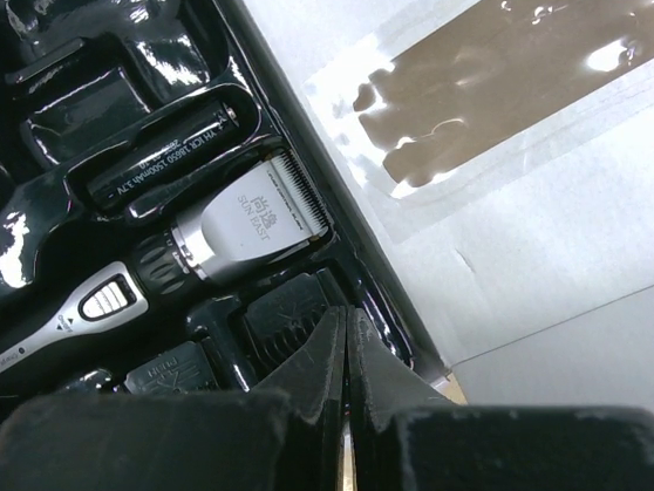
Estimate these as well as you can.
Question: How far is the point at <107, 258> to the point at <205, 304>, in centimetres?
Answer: The distance from the point at <107, 258> to the point at <205, 304> is 4.5 cm.

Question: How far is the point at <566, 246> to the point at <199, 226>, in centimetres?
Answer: The distance from the point at <566, 246> to the point at <199, 226> is 14.2 cm.

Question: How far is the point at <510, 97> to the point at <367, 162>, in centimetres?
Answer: The distance from the point at <510, 97> to the point at <367, 162> is 5.6 cm.

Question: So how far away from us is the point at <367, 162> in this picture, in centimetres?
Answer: From where the picture was taken, the point at <367, 162> is about 17.8 cm away.

